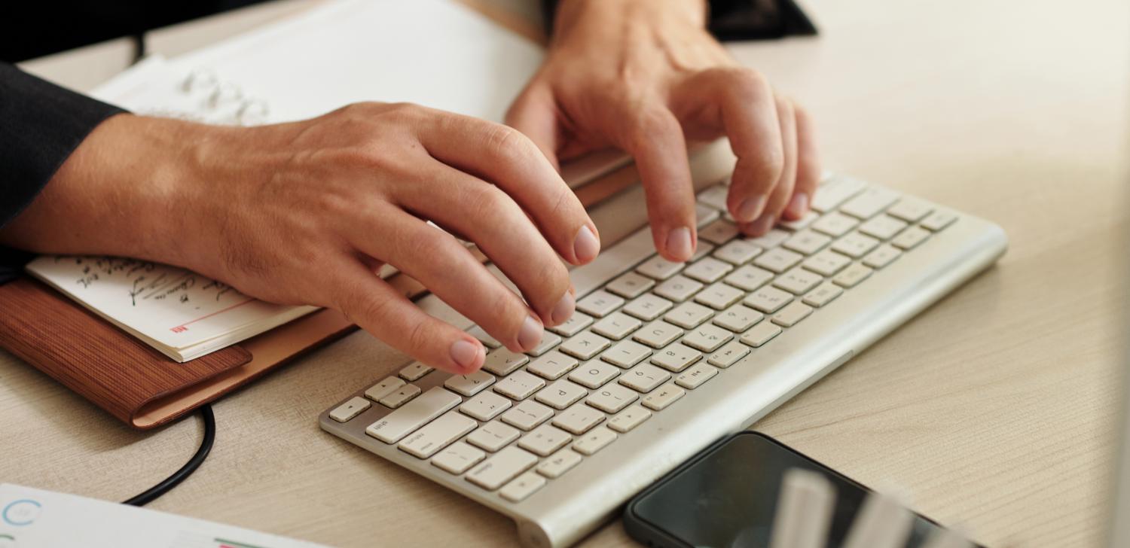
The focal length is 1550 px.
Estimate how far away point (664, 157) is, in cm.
80.7
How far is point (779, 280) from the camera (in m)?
0.762
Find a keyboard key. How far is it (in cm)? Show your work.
Position in the image: (413, 415)
Edge pixels: (371, 435), (454, 394)
Span in the image = √((454 − 371)² + (435 − 394)²) = 93 px
Physical span ≈ 4.0 cm
Distance = focal length × physical span ÷ span in the image = 1550 × 4.0 ÷ 93 = 66.7 cm
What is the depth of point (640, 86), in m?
0.879
